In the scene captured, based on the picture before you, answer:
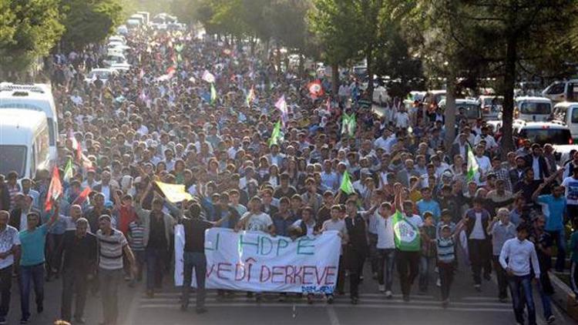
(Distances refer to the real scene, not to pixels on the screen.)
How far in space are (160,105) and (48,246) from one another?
16.5 meters

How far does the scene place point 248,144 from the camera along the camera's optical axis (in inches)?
923

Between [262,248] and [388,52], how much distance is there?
2398 cm

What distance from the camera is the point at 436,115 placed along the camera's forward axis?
34625mm

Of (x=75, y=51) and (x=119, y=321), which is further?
(x=75, y=51)

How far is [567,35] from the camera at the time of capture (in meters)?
24.9

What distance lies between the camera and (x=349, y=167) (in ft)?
67.4

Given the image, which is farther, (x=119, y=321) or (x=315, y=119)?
(x=315, y=119)

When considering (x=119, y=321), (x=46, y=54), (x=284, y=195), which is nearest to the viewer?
(x=119, y=321)

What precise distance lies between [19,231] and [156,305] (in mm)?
2260

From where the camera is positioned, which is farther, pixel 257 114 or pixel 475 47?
pixel 257 114

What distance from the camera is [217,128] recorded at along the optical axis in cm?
2642

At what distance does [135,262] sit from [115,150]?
6.76m

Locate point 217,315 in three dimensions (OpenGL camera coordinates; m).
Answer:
(-0.96, -2.06, -14.67)

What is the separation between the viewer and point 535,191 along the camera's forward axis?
18188 millimetres

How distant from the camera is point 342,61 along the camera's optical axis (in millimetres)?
42438

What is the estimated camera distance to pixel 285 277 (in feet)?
49.8

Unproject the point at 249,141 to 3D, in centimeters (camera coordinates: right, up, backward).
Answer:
(-86, 46, -2369)

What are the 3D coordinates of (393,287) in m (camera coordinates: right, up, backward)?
(1.59, -1.91, -16.58)

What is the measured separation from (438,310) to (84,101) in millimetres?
22976

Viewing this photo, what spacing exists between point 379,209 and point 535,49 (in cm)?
1174

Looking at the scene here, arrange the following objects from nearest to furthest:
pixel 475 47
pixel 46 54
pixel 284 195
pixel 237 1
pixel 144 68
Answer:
1. pixel 284 195
2. pixel 475 47
3. pixel 46 54
4. pixel 144 68
5. pixel 237 1

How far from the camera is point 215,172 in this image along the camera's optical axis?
744 inches
